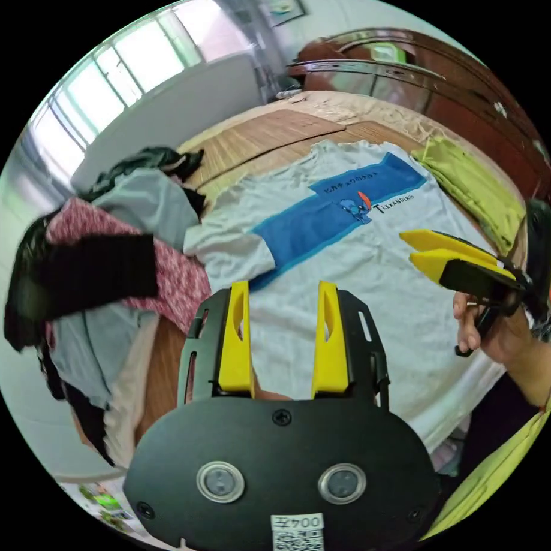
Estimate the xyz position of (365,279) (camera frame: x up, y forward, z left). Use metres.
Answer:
(-0.005, 0.295, -0.170)

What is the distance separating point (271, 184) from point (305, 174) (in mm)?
106

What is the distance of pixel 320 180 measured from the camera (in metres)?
0.441

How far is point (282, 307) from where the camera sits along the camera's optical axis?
311 mm

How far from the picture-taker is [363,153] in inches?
18.17

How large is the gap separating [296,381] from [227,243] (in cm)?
31.0

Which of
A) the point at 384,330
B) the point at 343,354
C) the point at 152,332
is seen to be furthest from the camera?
the point at 152,332

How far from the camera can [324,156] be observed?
49.0 cm

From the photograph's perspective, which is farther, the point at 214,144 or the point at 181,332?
the point at 214,144

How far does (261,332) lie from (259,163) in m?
0.594

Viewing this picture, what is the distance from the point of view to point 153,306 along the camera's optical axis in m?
0.350

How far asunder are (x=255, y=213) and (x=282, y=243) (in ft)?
0.442

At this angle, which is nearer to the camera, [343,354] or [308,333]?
[343,354]

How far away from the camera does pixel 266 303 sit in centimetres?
32.2

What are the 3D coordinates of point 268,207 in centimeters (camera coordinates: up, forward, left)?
(18.6, 44.3, 1.9)

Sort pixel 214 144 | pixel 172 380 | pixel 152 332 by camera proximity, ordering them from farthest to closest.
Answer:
1. pixel 214 144
2. pixel 152 332
3. pixel 172 380

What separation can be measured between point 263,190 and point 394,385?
1.873ft

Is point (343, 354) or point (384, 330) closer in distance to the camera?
point (343, 354)

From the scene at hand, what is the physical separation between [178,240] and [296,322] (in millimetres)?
384

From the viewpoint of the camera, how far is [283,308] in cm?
31.0

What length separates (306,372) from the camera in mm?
255

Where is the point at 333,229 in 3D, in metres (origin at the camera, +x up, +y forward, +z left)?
(0.103, 0.359, -0.127)

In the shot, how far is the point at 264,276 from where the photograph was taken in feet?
1.152
